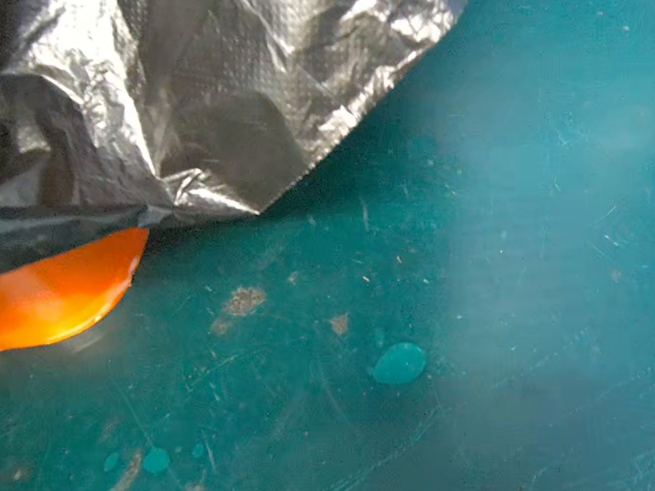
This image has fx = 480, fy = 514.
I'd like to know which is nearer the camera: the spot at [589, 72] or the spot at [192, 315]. the spot at [192, 315]
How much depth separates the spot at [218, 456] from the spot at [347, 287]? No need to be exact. about 0.03 m
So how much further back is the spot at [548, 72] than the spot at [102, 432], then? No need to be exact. about 0.08 m
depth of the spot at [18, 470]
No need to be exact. about 0.18 m
